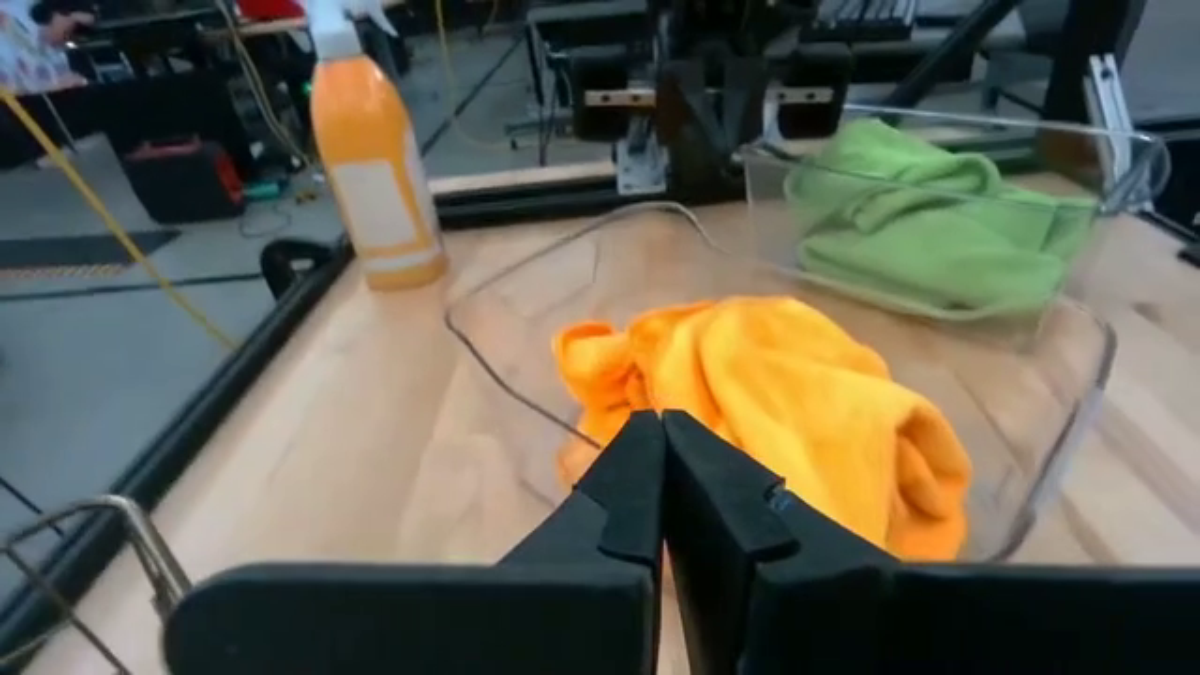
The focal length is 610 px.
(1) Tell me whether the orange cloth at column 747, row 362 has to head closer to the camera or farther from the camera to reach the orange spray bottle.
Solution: farther
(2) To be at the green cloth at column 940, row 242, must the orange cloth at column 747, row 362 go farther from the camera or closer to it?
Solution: farther
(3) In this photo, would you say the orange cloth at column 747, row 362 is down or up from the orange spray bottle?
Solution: down
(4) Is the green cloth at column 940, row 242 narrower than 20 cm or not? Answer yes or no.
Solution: yes
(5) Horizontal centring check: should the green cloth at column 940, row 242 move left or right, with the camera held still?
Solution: left
